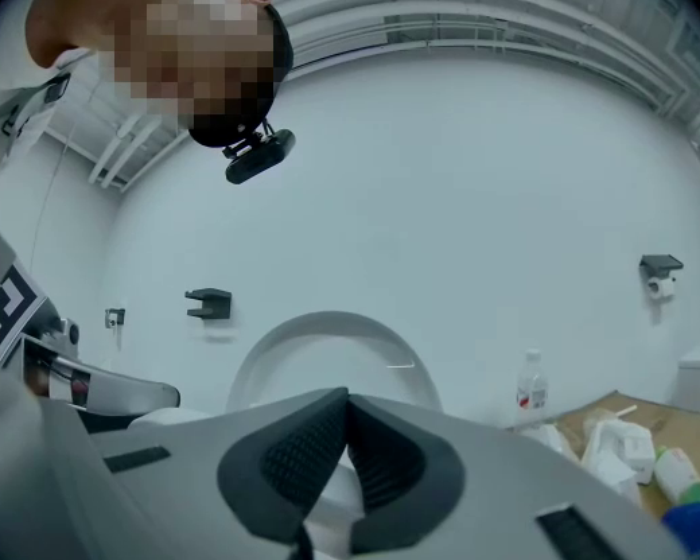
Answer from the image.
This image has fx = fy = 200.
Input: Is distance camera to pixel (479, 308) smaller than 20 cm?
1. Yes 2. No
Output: 2
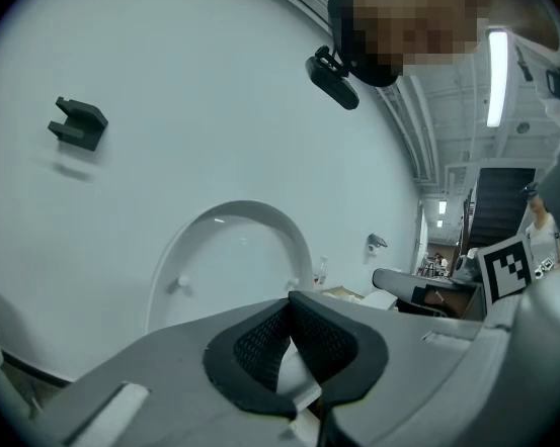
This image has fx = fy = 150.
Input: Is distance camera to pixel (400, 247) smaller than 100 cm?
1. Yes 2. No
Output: 2
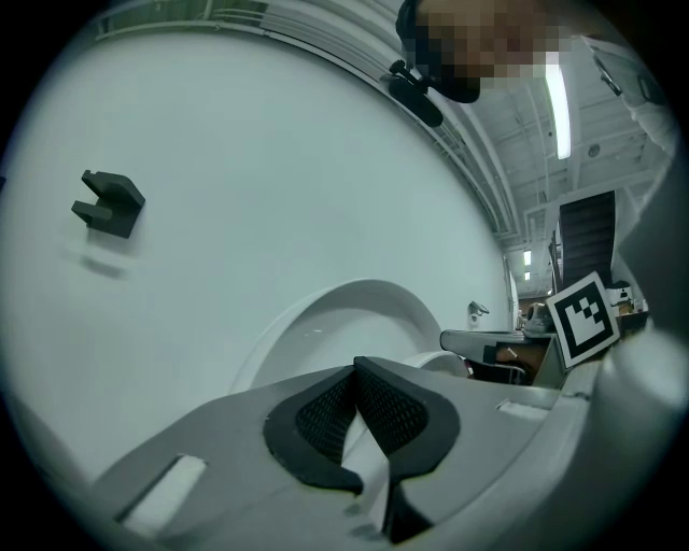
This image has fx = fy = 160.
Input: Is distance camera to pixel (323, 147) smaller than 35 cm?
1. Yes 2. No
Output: 2
